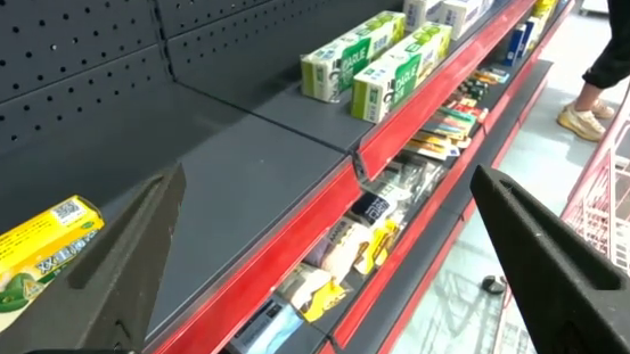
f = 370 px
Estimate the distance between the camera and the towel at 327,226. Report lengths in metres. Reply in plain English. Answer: I don't see any towel in this image.
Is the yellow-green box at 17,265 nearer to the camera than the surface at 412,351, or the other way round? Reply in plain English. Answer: The yellow-green box at 17,265, it seems.
